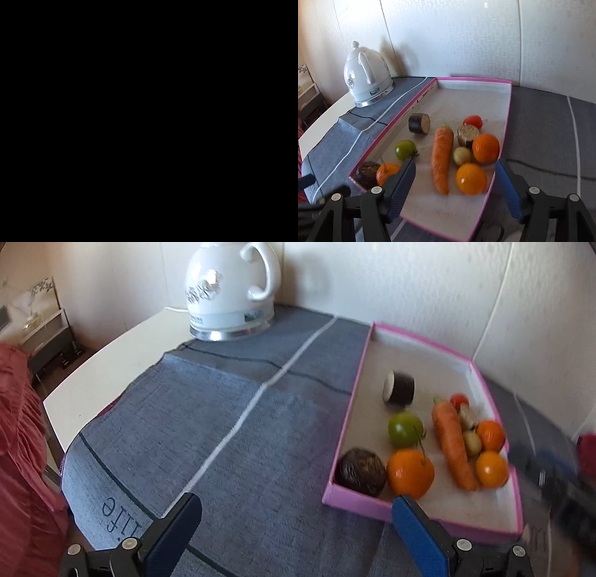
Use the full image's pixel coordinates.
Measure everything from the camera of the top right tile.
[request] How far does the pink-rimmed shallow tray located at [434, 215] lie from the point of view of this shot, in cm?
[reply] Roughly 14.8 cm from the viewpoint.
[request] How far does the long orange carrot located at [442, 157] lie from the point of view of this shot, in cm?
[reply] Roughly 18.6 cm from the viewpoint.
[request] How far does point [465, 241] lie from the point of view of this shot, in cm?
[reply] Roughly 9.7 cm from the viewpoint.
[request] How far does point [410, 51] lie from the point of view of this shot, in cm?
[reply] Roughly 41.1 cm from the viewpoint.
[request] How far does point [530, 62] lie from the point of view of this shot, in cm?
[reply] Roughly 26.5 cm from the viewpoint.
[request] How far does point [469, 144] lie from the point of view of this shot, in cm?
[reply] Roughly 20.0 cm from the viewpoint.
